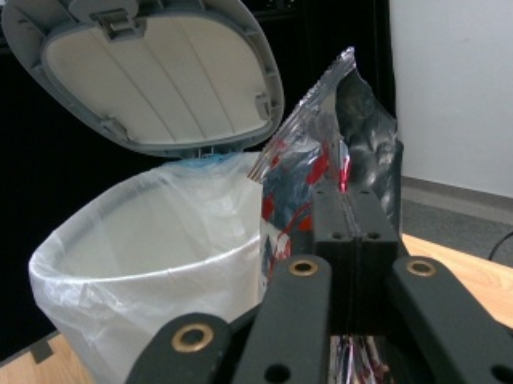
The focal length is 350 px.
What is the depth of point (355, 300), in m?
0.082
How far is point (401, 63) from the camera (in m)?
1.783
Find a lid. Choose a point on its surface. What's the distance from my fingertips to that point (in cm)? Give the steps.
Where the fingertips would meet: at (338, 211), depth ≈ 11.2 cm
Lid: at (159, 68), depth ≈ 28.7 cm
Forward = object depth - fingertip depth = 28.7 - 11.2 = 17.5 cm
Right of the fingertips ≈ -13.4 cm
Down from the fingertips ≈ -10.9 cm
Total distance = sqrt(forward^2 + right^2 + down^2) = sqrt(17.5^2 + (-13.4)^2 + (-10.9)^2) = 24.6 cm
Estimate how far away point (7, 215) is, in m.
1.044
